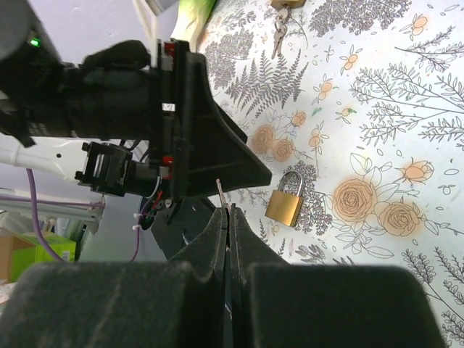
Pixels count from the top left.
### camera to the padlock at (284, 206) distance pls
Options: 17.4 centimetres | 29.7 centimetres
29.7 centimetres

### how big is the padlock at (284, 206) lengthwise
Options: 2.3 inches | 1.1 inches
2.3 inches

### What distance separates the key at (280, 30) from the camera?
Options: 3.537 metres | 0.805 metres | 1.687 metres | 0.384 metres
0.384 metres

